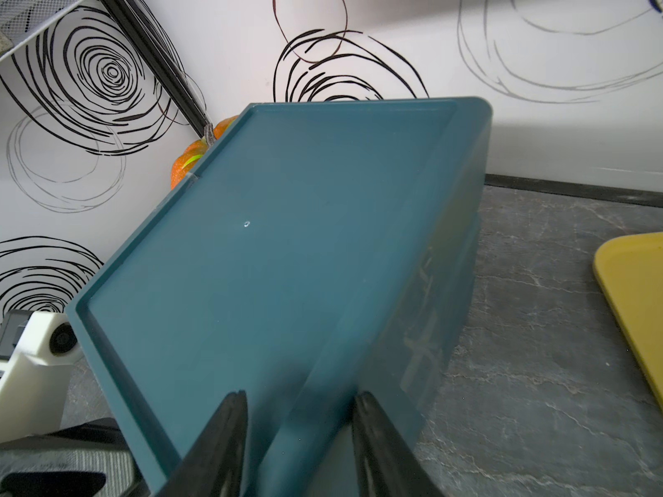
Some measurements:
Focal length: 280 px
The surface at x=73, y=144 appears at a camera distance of 51.2 centimetres.
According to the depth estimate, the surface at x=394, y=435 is 7.5 centimetres from the camera.
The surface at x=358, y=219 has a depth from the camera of 13.4 centimetres.
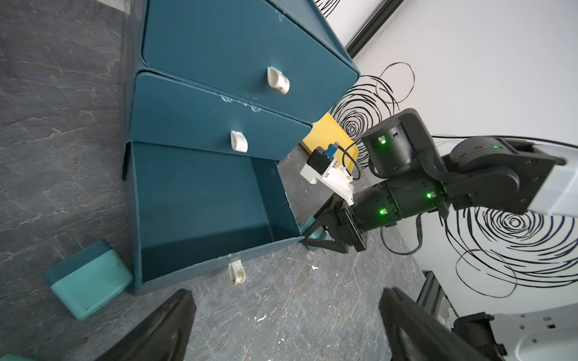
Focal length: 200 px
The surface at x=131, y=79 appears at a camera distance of 14.9 centimetres.
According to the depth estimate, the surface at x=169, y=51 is 13.2 centimetres from the camera.
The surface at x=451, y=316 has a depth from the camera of 57.2 centimetres.
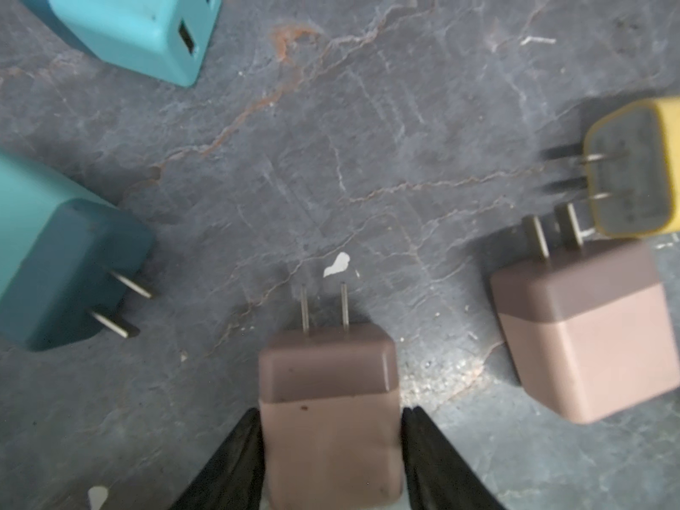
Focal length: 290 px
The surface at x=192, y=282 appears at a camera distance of 10.4 centimetres.
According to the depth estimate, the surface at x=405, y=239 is 11.0 centimetres from the camera.
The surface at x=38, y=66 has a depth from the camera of 10.2 centimetres.
